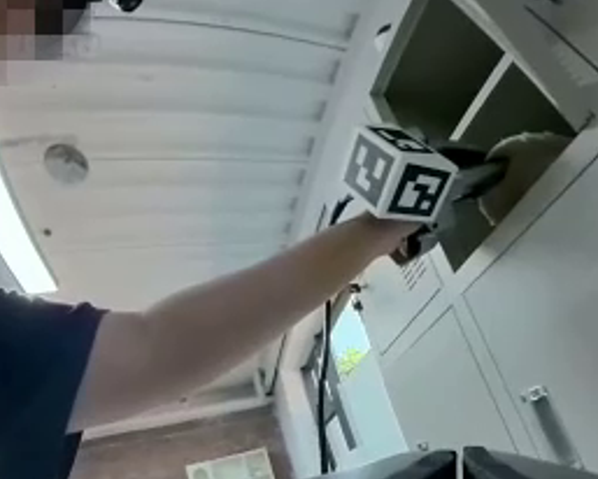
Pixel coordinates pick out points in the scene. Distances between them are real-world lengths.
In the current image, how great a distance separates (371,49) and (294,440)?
12.573ft

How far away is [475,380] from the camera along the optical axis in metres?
0.382

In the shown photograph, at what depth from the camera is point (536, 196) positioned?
29.3 centimetres

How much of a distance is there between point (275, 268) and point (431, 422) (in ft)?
1.183

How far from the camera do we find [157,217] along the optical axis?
7.656ft

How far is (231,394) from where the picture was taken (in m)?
4.367

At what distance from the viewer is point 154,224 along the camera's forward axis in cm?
237.6

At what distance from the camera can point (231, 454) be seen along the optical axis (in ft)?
13.329

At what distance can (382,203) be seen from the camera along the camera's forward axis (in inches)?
12.23

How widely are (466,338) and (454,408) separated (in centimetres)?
11.5

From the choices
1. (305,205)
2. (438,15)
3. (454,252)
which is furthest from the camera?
(305,205)

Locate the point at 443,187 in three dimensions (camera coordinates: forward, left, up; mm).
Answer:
(313, -131, 52)

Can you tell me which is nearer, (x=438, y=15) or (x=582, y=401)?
(x=582, y=401)

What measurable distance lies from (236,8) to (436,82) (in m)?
1.207

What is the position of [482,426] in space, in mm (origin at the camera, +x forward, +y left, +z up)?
(367, -215, -243)

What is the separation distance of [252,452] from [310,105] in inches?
154.94

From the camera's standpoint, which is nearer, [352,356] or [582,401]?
[582,401]

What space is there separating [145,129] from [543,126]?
1849mm

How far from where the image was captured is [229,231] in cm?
258.7

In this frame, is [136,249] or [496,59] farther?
[136,249]

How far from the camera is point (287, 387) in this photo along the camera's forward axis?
12.774 ft

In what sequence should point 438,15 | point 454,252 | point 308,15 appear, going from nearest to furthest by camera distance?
point 454,252
point 438,15
point 308,15

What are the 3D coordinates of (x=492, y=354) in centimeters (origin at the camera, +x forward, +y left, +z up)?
(35.3, -21.6, -13.7)
